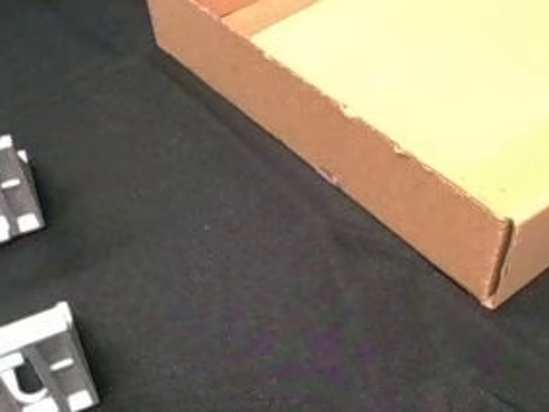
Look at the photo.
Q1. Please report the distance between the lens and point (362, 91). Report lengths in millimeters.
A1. The camera is 322 millimeters from point (362, 91).

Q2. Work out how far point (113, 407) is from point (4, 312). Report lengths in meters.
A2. About 0.055 meters, straight-line.

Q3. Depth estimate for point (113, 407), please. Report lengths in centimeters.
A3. Approximately 22.6 centimeters.

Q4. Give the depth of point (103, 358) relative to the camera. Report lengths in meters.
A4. Close to 0.238 meters.

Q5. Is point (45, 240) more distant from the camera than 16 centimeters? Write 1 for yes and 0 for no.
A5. 1

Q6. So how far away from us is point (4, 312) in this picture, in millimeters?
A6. I'd estimate 253 millimeters.

